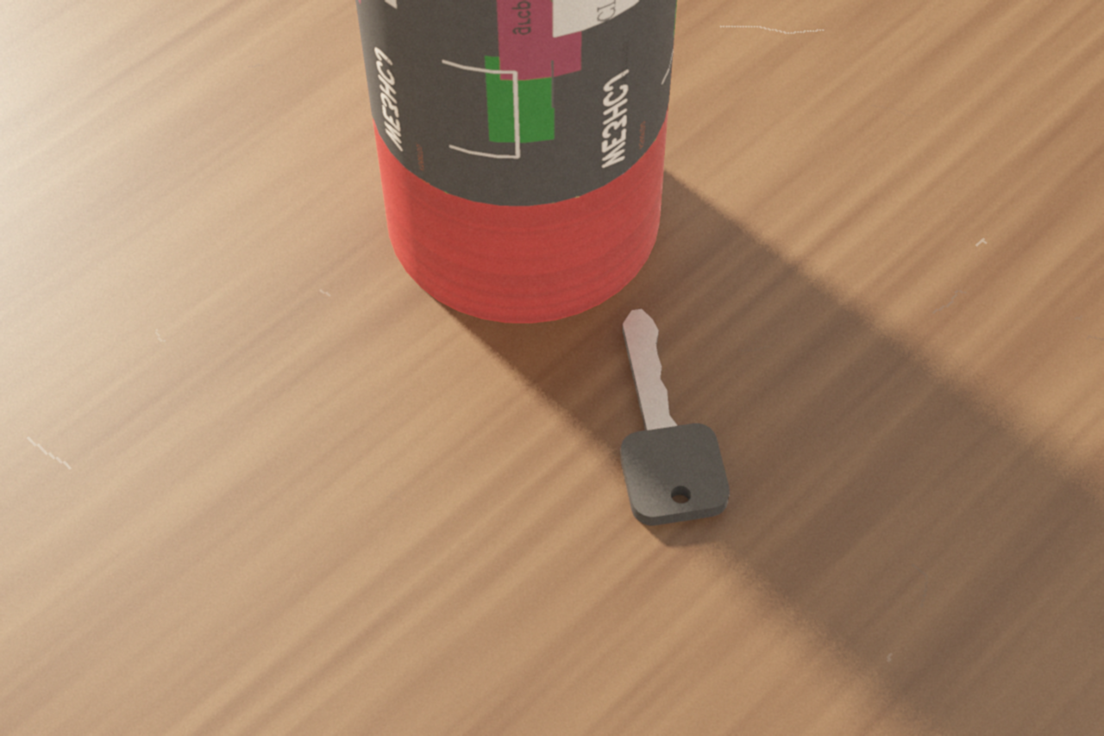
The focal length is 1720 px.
the key at (667,445) camera range = 13 inches.
estimated depth of the point at (607,12) = 11 inches.
Distance (the key at (667,445), the point at (277,48)) = 6 inches.
sensor-to-point at (627,107) distance = 12 inches.
spatial distance the point at (530,194) to the point at (607,12) = 2 inches.
d(the point at (956,650), the point at (637,53)) = 5 inches.
the point at (452,64) depth from viewpoint = 12 inches.
